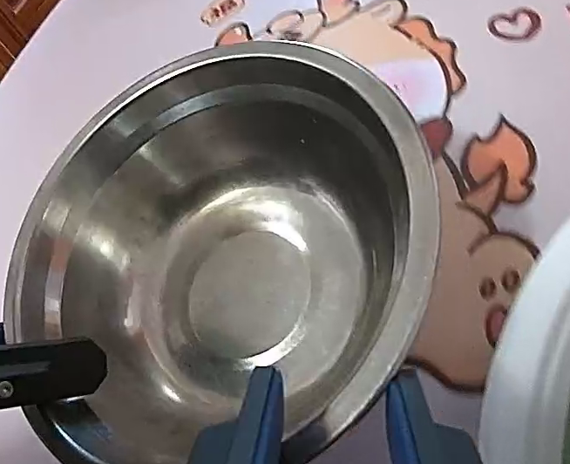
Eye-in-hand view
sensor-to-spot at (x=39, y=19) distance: 131.9 cm
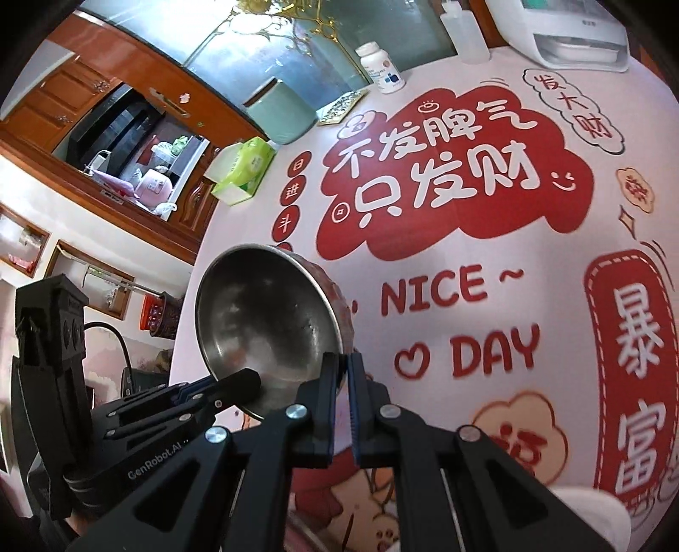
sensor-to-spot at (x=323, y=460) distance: 6.9 cm
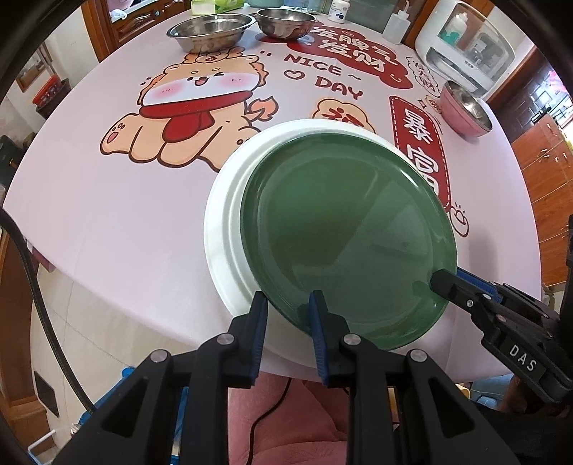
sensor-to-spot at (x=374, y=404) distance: 4.5 cm
